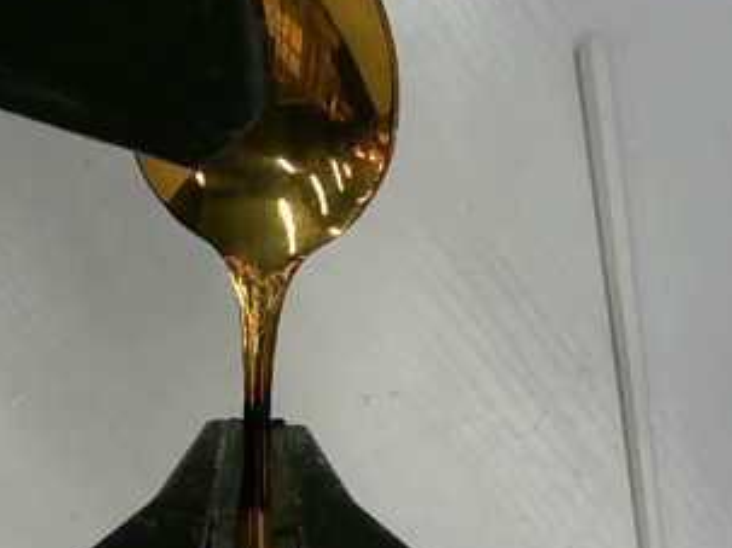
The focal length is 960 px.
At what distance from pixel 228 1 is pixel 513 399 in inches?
8.17

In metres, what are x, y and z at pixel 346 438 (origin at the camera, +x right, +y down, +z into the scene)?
(-0.006, 0.047, 0.271)

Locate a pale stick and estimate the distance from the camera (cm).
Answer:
[617, 302], 27.1 cm

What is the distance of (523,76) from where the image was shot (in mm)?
259

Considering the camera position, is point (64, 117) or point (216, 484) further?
point (216, 484)

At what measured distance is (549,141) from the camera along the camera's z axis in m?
0.263

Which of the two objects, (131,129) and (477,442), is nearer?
(131,129)

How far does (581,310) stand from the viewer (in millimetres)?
271

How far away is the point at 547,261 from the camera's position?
0.880 ft

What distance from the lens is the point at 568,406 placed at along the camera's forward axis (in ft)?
0.904

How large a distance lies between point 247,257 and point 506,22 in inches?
6.07

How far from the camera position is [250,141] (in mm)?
118

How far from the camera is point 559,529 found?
282 millimetres

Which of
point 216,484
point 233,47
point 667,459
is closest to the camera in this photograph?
point 233,47

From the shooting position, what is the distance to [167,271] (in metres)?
0.258

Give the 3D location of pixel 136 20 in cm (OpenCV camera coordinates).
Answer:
(-2.0, -2.2, 8.2)

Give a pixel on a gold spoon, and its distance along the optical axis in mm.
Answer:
(300, 97), 115 mm

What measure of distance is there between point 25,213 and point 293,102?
6.27 inches
